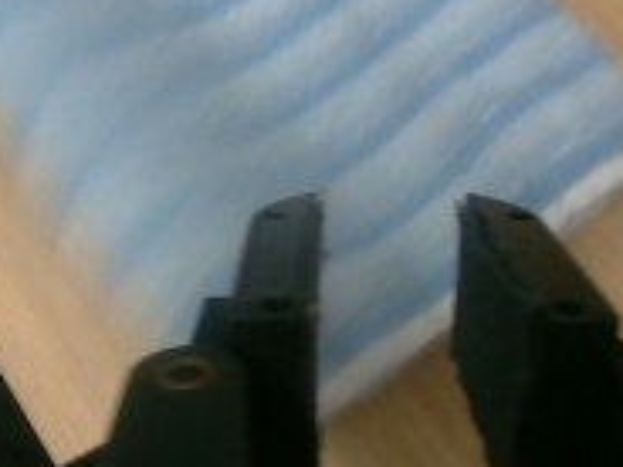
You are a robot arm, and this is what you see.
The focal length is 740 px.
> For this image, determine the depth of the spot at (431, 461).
17.8cm.
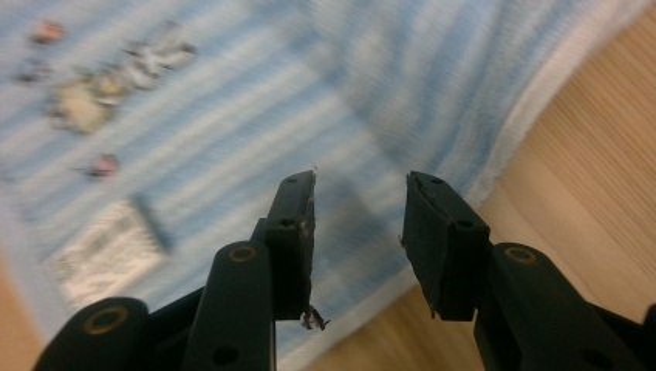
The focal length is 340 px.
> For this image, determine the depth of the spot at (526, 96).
13.0cm.
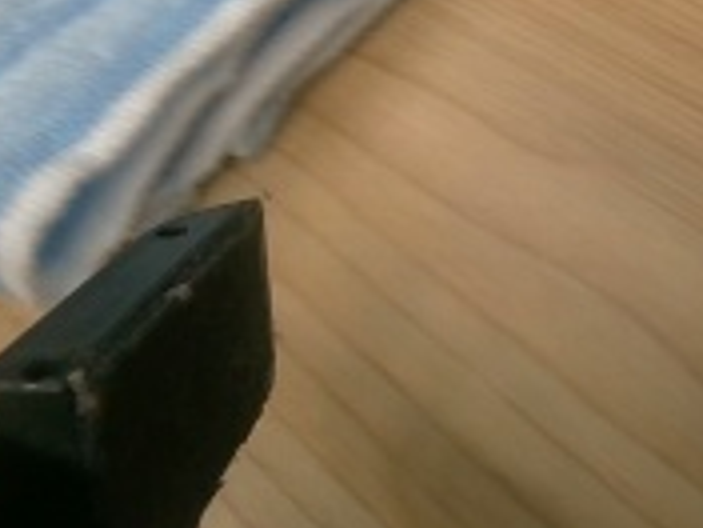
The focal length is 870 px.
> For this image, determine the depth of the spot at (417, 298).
13.0cm.
